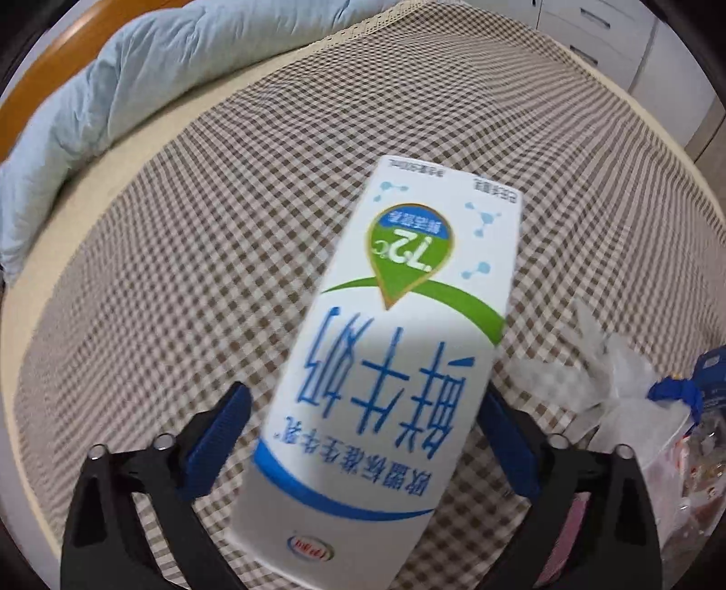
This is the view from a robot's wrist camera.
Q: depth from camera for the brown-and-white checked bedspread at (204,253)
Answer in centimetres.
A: about 18.4 cm
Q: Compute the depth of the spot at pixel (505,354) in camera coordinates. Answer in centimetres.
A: about 13.9 cm
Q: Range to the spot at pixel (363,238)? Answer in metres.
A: about 0.100 m
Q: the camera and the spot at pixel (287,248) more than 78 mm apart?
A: yes
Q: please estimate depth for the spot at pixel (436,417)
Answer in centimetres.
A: about 7.7 cm
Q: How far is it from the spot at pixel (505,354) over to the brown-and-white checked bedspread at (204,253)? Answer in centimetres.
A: about 21.3 cm
